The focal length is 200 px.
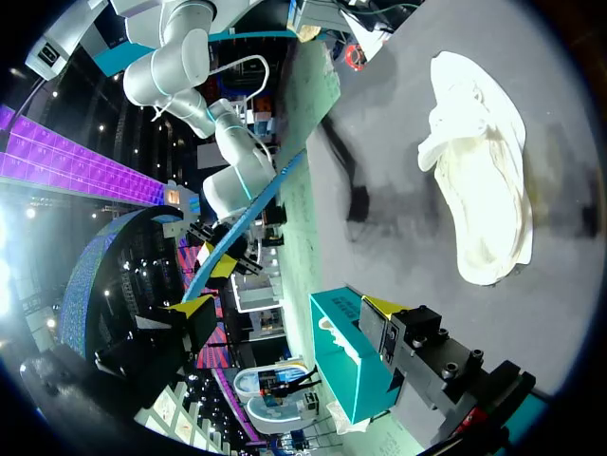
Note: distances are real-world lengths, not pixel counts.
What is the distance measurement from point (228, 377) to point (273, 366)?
2150mm

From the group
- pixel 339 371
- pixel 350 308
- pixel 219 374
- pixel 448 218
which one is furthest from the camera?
pixel 219 374

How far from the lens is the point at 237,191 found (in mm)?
427

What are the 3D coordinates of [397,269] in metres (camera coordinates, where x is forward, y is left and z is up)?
(0.402, -0.226, -0.094)

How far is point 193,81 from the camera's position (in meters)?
0.278

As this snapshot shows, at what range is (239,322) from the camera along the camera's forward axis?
6843mm

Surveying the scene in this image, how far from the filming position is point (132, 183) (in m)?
4.240

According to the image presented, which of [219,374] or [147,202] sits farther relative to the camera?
[219,374]

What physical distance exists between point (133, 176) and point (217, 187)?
6.060 metres

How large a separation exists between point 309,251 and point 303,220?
2.059 ft

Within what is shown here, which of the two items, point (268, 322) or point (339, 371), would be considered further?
point (268, 322)

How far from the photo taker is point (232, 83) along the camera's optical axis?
426.9 centimetres

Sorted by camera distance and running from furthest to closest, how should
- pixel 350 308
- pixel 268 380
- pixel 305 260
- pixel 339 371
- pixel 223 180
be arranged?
1. pixel 268 380
2. pixel 305 260
3. pixel 339 371
4. pixel 350 308
5. pixel 223 180

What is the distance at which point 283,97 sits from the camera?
13.705 feet

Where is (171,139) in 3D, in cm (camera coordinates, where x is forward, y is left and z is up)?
(618.0, 489.5, 343.8)

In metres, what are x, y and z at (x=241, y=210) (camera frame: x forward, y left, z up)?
(0.428, 0.121, 0.037)

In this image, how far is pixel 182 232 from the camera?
643.8cm

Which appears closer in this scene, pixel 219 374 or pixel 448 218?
pixel 448 218

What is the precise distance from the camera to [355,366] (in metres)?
0.587

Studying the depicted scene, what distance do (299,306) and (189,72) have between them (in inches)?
229.48

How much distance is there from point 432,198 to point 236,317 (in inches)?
308.28

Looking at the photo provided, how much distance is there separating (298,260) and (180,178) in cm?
526.4

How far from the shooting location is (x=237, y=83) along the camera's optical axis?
430.5 centimetres
